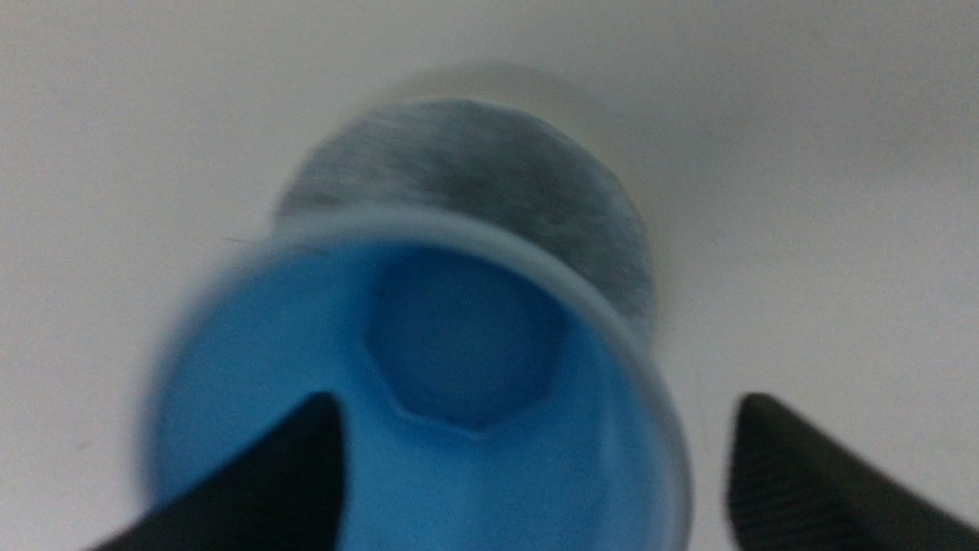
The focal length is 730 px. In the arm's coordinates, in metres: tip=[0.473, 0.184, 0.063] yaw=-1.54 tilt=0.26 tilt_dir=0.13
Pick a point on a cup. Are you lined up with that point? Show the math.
Cup: at (461, 356)
Going straight down, the gripper lands at: (524, 384)
Gap right in the image ≈ -0.014 m
Gap up in the image ≈ 0.006 m
Image right, in the arm's axes = (cos(yaw), sin(yaw)) = (cos(-1.54), sin(-1.54)) = (0.031, -1.000)
Image up, in the arm's axes = (-sin(yaw), cos(yaw)) = (1.000, 0.031)
Move = gap right × image right + gap up × image up = -0.014 × (0.031, -1.000) + 0.006 × (1.000, 0.031) = (0.006, 0.014) m
New position = tip + move = (0.473, 0.184) + (0.006, 0.014) = (0.479, 0.198) m
Length of the move = √(0.006² + 0.014²) = 0.015 m
Lined up (within 0.02 m)? 0.015 < 0.02, so yes
